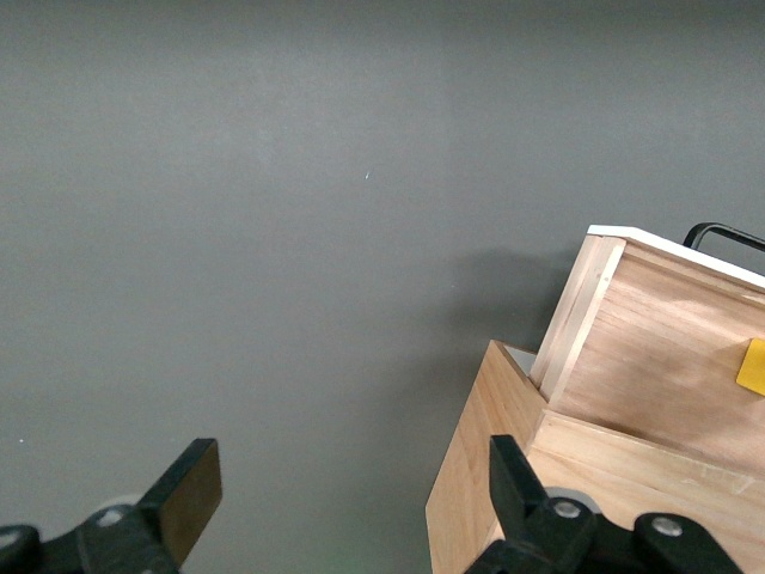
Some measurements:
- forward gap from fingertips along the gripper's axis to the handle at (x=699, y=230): 10.3 in
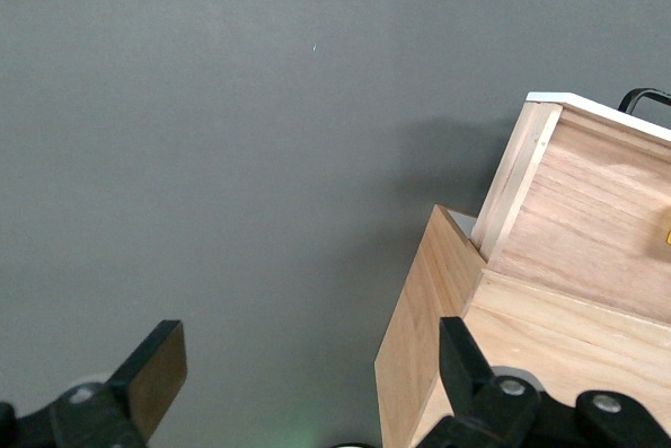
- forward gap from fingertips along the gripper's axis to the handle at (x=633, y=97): 9.8 in
